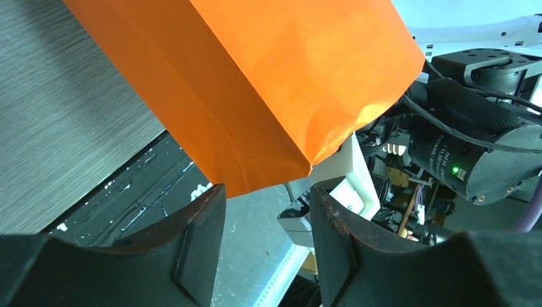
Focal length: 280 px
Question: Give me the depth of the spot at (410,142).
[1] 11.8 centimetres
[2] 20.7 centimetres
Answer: 2

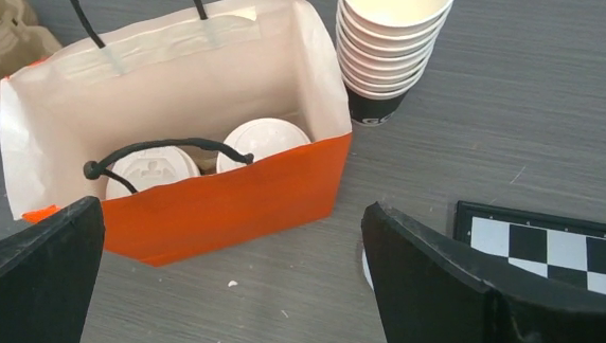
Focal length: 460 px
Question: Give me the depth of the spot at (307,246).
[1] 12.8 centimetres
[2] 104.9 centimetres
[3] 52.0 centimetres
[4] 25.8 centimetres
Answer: 3

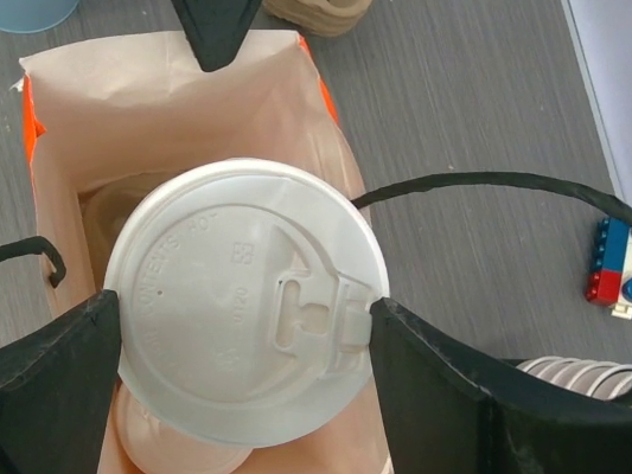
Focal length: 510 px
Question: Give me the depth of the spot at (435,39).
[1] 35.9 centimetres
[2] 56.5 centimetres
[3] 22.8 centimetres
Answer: 2

